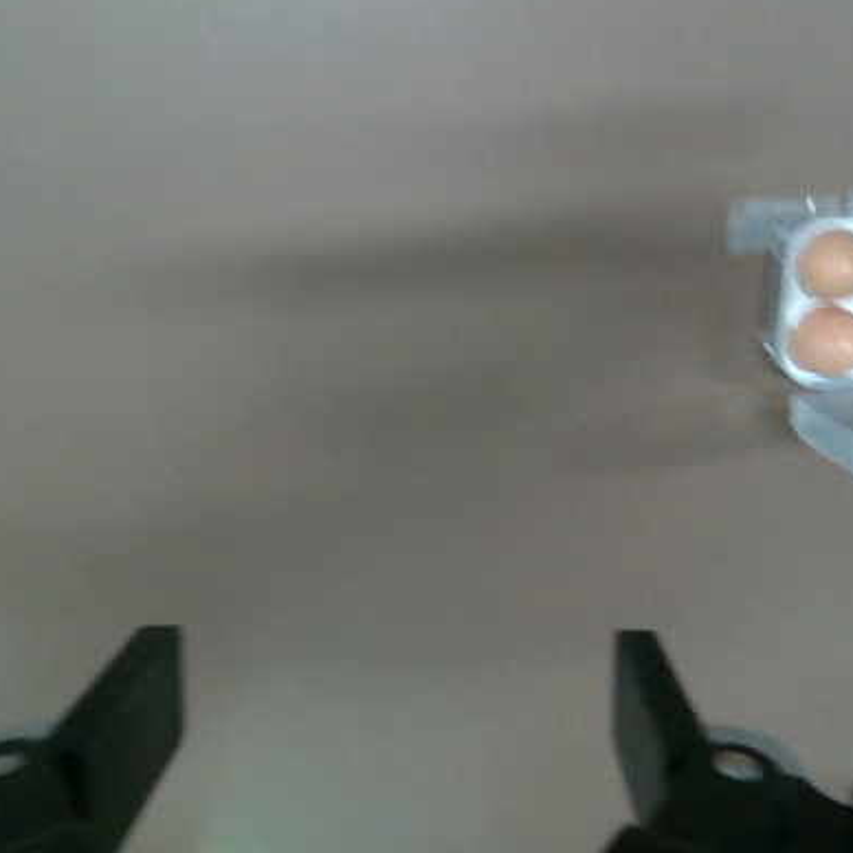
Along the approach axis only, how far from the fingertips to the tan-orange egg at pixel column 829, row 341? [inches] -> 12.8 inches ahead.
Gripper-to-tan-orange egg at pixel column 829, row 341 alignment offset, please. [inches] -> Slide 8.8 inches to the right and 1.2 inches up.
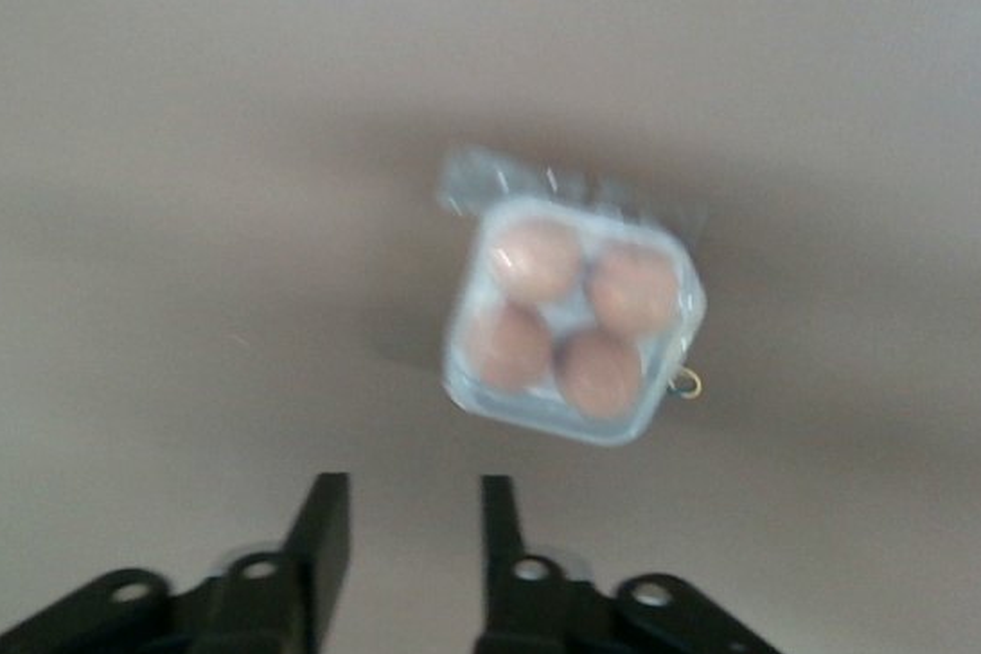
Along the approach axis only, how far from the fingertips to the tan-orange egg at pixel column 509, row 338? [inches] -> 6.6 inches ahead.
Gripper-to-tan-orange egg at pixel column 509, row 338 alignment offset, please. [inches] -> Slide 1.4 inches to the right and 0.3 inches up.
